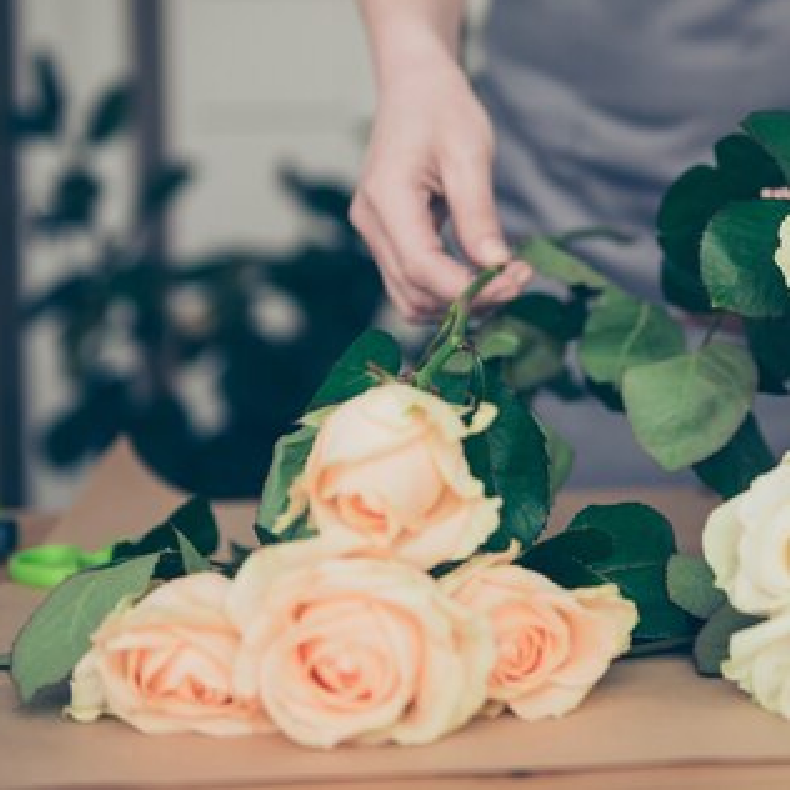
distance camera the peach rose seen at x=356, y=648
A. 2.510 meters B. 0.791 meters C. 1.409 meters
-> B
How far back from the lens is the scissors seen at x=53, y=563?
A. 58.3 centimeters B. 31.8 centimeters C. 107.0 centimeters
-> C
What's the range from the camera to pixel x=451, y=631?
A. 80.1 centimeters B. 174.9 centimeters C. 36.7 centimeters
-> A
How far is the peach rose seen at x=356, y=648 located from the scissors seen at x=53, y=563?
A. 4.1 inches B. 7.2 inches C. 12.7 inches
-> C
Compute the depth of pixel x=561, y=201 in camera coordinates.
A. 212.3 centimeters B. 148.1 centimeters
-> B
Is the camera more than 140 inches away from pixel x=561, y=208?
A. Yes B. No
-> B
